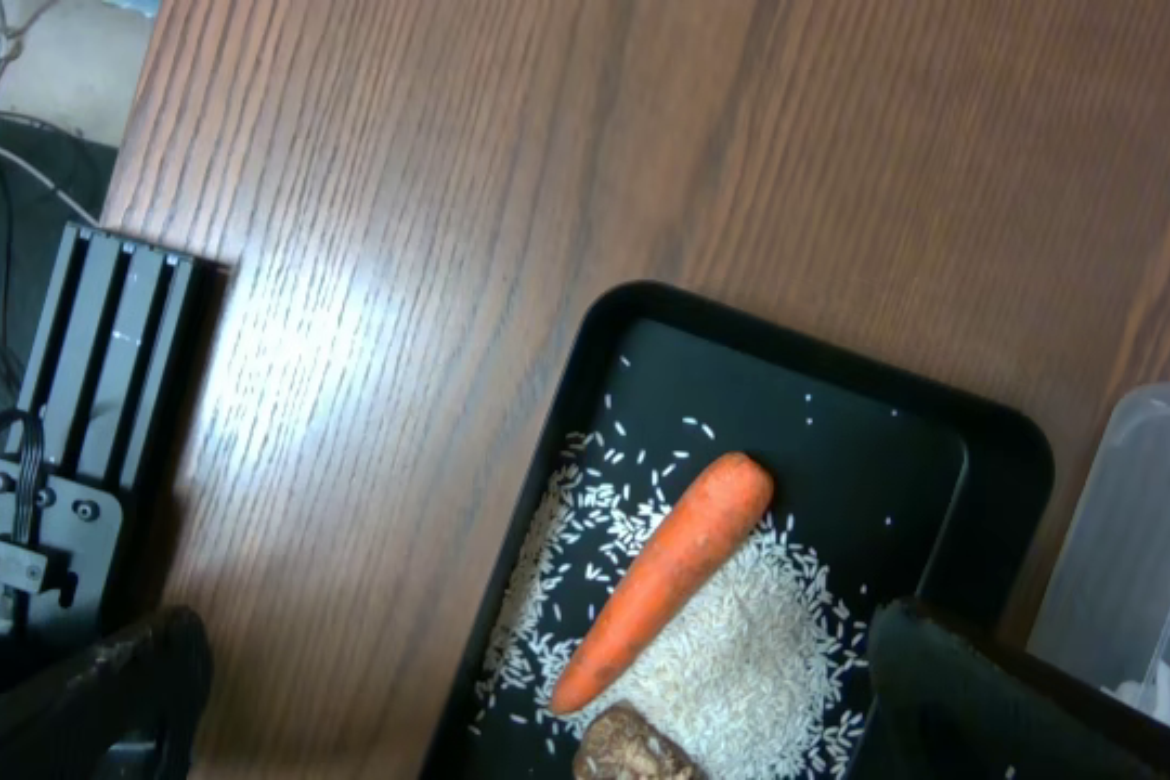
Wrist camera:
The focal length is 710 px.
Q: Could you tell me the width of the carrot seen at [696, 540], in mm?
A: 27 mm, roughly.
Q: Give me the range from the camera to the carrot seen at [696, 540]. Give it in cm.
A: Roughly 28.1 cm from the viewpoint.
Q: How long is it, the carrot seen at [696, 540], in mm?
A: I'd put the carrot seen at [696, 540] at 136 mm.
